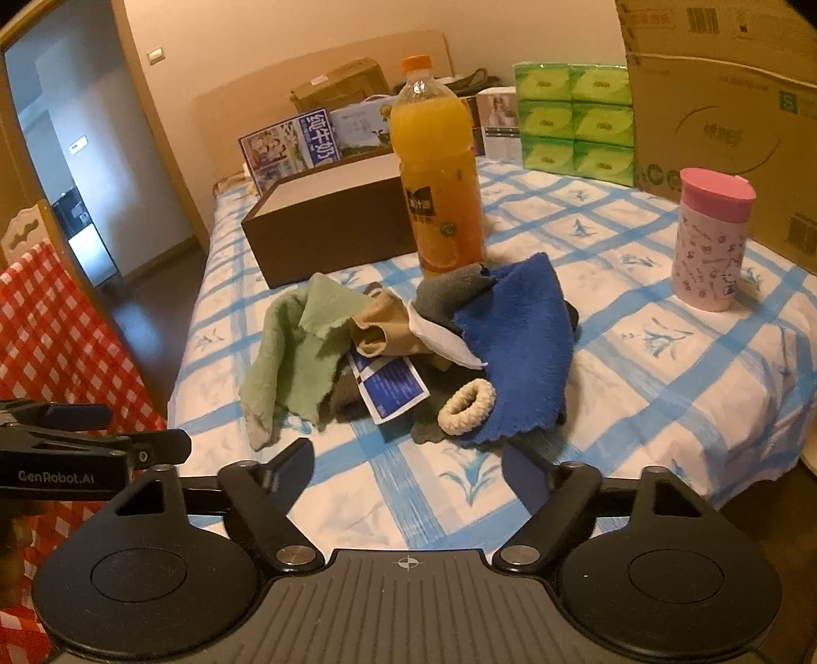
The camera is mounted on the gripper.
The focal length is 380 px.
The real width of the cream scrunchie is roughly 50 mm.
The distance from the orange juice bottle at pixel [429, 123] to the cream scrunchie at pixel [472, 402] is 273 mm.
